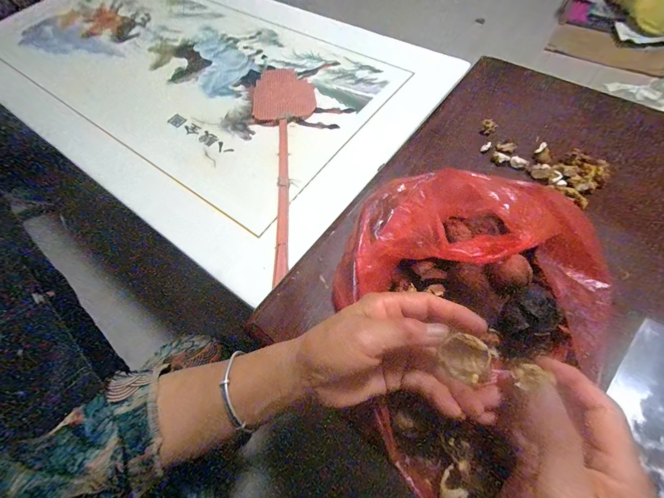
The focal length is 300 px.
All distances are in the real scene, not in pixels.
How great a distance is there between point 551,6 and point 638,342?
1.887 metres

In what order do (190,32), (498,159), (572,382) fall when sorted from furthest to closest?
(190,32) → (498,159) → (572,382)

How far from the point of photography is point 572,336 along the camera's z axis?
256mm

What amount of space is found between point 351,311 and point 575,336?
19.8 centimetres

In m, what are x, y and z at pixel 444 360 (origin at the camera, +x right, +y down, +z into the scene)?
(0.081, 0.080, 0.215)

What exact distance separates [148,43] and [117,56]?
86 mm

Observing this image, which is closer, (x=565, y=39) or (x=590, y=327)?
(x=590, y=327)

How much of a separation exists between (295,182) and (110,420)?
1.230 ft

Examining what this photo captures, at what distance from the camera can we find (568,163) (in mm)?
379

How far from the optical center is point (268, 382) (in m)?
0.232

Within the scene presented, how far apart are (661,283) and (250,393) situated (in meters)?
0.420

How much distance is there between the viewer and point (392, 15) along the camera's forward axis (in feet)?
6.203

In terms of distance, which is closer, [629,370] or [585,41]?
[629,370]

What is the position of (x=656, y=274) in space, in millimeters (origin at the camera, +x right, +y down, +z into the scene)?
(343, 27, 318)

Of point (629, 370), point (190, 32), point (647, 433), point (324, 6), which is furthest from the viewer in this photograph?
point (324, 6)

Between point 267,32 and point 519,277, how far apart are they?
797 mm

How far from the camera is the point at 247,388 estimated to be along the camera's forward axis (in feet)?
0.781

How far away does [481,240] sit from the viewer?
20.9cm

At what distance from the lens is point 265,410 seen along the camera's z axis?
23.4cm

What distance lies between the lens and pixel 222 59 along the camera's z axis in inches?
26.77

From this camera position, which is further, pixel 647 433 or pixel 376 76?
pixel 376 76

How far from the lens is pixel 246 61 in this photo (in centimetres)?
66.8

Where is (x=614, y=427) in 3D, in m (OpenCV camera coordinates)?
(0.161, 0.102, 0.171)
